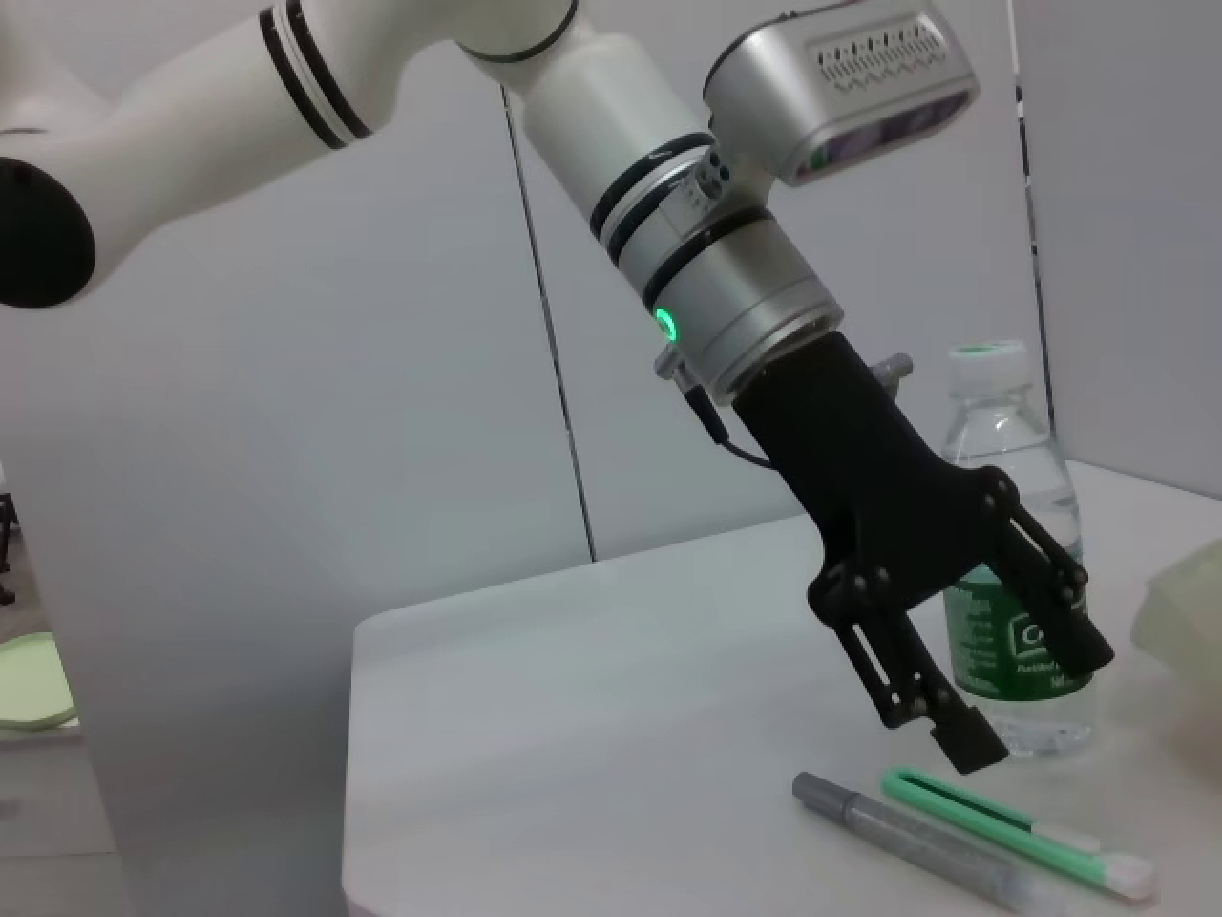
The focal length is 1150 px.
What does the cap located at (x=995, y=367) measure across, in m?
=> The width across the cap located at (x=995, y=367) works out to 0.021 meters.
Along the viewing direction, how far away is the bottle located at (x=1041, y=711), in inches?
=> In camera coordinates, the bottle located at (x=1041, y=711) has a depth of 19.3 inches.
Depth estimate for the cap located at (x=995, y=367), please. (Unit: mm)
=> Along the camera's viewing axis, the cap located at (x=995, y=367) is 474 millimeters out.
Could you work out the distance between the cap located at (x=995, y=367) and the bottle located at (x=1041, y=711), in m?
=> The cap located at (x=995, y=367) and the bottle located at (x=1041, y=711) sit about 0.146 meters from each other.
